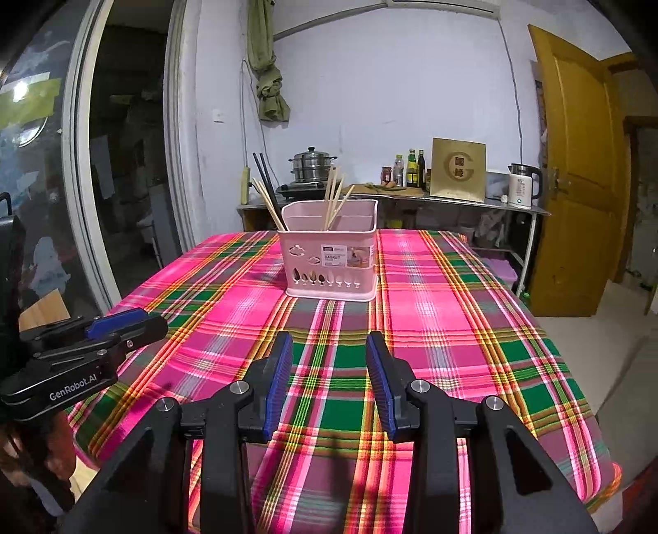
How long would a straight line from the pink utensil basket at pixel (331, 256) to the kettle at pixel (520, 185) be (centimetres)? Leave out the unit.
123.7

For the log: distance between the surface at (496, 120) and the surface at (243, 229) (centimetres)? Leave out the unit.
187.0

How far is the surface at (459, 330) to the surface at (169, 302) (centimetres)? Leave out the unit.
48.7

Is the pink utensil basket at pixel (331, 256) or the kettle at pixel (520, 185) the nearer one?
pink utensil basket

